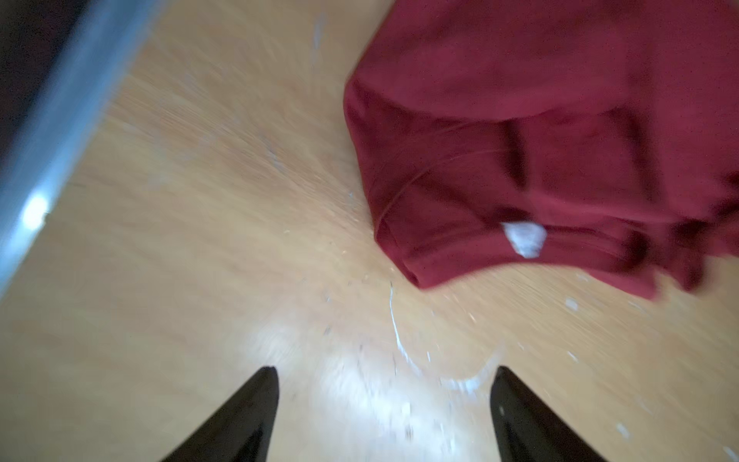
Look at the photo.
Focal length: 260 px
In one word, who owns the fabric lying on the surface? Unknown
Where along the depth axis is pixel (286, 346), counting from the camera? 17.9 cm or so.
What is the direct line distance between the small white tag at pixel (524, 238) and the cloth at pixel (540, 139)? Straight line: 5.9 cm.
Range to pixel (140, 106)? Somewhere near 16.6 cm.
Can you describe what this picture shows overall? A crumpled piece of fabric lies on a smooth, shiny surface that has light reflections and some pale marks on it. Two dark gripper fingers reach in from the bottom edge, and a metallic-looking strip runs along a dark area at the upper left. The image is somewhat blurry.
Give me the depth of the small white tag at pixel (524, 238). About 16.7 cm.
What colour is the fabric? Dark red
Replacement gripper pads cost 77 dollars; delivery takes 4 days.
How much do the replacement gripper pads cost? The replacement gripper pads cost 77 dollars.
